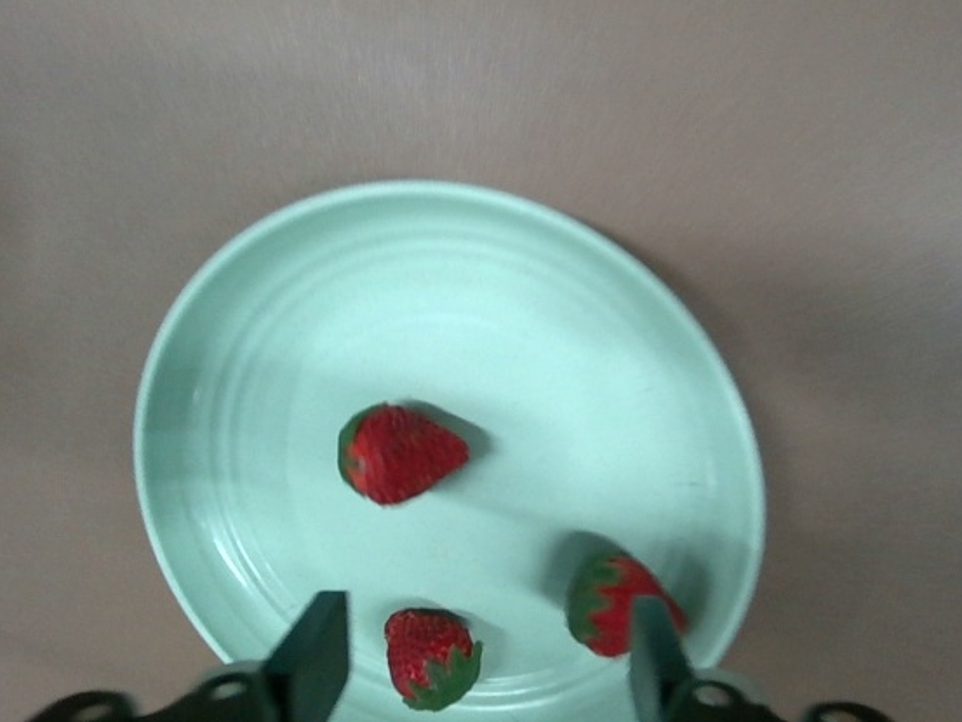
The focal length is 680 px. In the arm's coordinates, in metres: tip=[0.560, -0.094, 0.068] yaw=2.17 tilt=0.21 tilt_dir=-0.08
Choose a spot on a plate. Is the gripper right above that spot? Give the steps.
Plate: pixel (468, 303)
Spot straight below the gripper: (523, 536)
Offset right in the image ≈ -0.015 m
Offset up in the image ≈ 0.077 m
Image right, in the arm's axes = (cos(yaw), sin(yaw)) = (cos(2.17), sin(2.17)) = (-0.564, 0.826)
Image up, in the arm's axes = (-sin(yaw), cos(yaw)) = (-0.826, -0.564)
Move = offset right × image right + offset up × image up = -0.015 × (-0.564, 0.826) + 0.077 × (-0.826, -0.564) = (-0.055, -0.056) m
Target = tip + move = (0.560, -0.094) + (-0.055, -0.056) = (0.505, -0.150) m
Length of the move = √((-0.055)² + (-0.056)²) = 0.078 m
Lined up (within 0.02 m)? 0.078 ≥ 0.02, so no
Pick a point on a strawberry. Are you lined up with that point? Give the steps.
Strawberry: pixel (395, 454)
Spot straight below the gripper: (523, 536)
Offset right in the image ≈ -0.036 m
Offset up in the image ≈ 0.034 m
Image right, in the arm's axes = (cos(yaw), sin(yaw)) = (cos(2.17), sin(2.17)) = (-0.564, 0.826)
Image up, in the arm's axes = (-sin(yaw), cos(yaw)) = (-0.826, -0.564)
Move = offset right × image right + offset up × image up = -0.036 × (-0.564, 0.826) + 0.034 × (-0.826, -0.564) = (-0.008, -0.049) m
Target = tip + move = (0.560, -0.094) + (-0.008, -0.049) = (0.552, -0.143) m
Length of the move = √((-0.008)² + (-0.049)²) = 0.050 m
Lined up (within 0.02 m)? 0.050 ≥ 0.02, so no
